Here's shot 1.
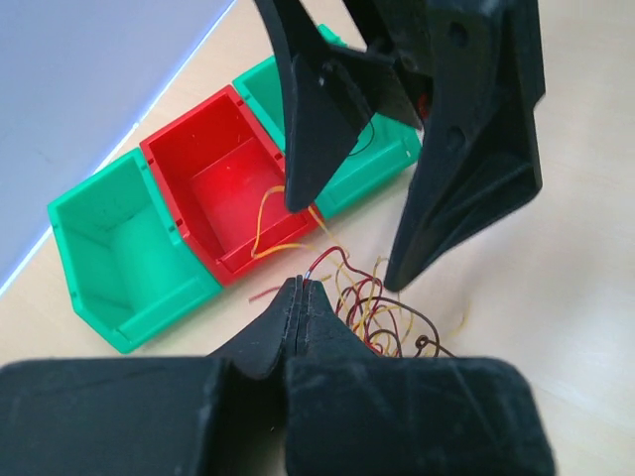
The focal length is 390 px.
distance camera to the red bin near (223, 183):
18.3 inches
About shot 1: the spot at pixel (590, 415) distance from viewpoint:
11.7 inches
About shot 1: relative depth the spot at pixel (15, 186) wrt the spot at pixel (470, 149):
12.9 inches
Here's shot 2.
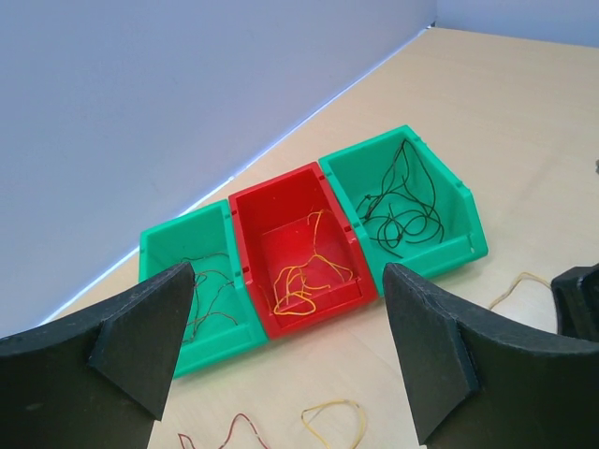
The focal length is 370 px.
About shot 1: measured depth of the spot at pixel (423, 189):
5.9 inches
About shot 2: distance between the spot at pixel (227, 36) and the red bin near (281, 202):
9.9 inches
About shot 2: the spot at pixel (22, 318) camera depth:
20.0 inches
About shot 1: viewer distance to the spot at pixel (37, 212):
19.6 inches
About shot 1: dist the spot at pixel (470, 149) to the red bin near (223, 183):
14.7 inches
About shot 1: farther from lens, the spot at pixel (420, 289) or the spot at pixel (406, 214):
the spot at pixel (420, 289)
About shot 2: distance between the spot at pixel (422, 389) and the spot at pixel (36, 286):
22.3 inches
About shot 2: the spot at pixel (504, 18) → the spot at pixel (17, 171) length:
32.0 inches
